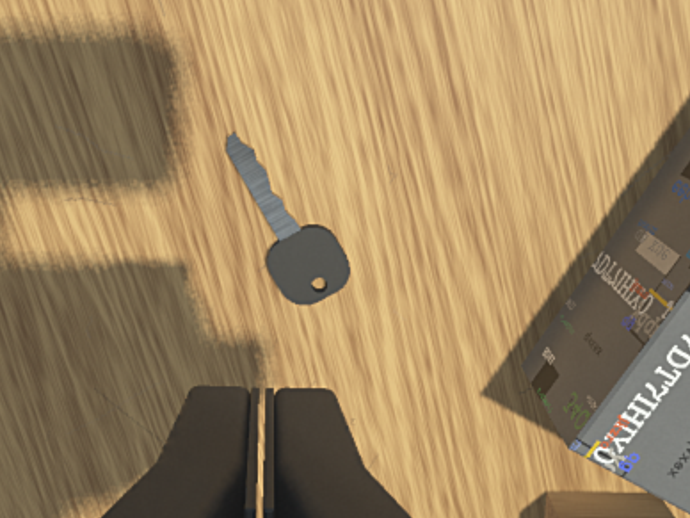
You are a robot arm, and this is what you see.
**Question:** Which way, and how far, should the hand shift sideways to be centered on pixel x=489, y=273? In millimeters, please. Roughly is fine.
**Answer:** 57 mm to the right

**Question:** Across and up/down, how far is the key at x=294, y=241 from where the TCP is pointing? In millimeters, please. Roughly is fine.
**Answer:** 7 mm to the right; 0 mm up

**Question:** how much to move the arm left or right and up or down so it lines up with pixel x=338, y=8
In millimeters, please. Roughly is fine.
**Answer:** 17 mm to the right; 57 mm up

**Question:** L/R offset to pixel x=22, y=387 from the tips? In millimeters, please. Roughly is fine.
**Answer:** 66 mm to the left

